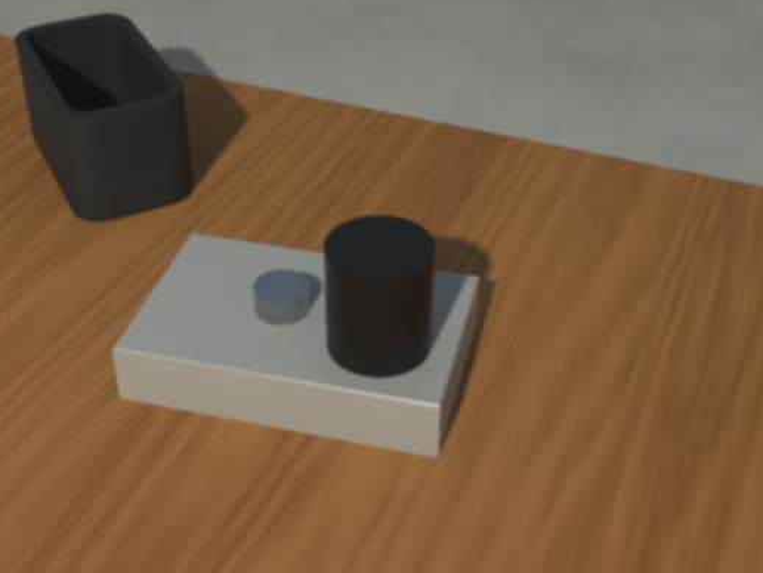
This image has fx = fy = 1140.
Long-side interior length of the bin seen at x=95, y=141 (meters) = 0.068
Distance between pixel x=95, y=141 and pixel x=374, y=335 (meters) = 0.126
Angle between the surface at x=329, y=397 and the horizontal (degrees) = 90
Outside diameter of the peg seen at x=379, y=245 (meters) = 0.027
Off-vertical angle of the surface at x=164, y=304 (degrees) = 90
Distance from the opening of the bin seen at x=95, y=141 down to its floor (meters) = 0.034
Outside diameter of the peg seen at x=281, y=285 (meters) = 0.015
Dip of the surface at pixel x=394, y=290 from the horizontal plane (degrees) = 90
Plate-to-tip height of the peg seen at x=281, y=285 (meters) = 0.007
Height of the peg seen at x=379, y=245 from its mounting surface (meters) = 0.030
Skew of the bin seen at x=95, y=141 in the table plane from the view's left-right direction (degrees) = 62
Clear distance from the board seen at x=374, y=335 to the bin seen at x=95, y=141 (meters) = 0.042
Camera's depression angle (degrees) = 37
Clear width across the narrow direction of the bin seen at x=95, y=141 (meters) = 0.033
